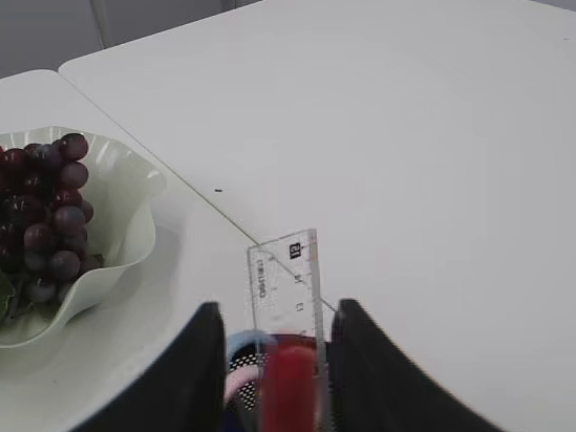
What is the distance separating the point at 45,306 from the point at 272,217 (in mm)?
170

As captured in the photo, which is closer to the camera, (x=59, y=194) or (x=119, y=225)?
(x=59, y=194)

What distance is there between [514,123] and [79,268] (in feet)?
1.340

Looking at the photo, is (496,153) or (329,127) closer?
(496,153)

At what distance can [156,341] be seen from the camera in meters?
0.318

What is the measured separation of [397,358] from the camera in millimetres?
91

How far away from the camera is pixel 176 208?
0.416 m

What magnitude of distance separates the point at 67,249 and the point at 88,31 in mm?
857

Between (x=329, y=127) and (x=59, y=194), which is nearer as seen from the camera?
(x=59, y=194)

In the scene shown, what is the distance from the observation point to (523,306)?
0.330 meters

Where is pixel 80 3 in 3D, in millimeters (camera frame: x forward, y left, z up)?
(1001, 405, 415)

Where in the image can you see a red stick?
(291, 411)

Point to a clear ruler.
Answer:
(286, 281)

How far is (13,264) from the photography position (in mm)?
319

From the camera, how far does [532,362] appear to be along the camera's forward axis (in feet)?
0.983

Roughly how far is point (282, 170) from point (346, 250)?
0.368 feet

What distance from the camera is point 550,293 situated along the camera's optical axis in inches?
13.29

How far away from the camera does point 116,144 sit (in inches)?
15.31

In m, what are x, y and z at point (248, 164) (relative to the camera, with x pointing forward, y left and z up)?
(0.461, 0.036, 0.047)
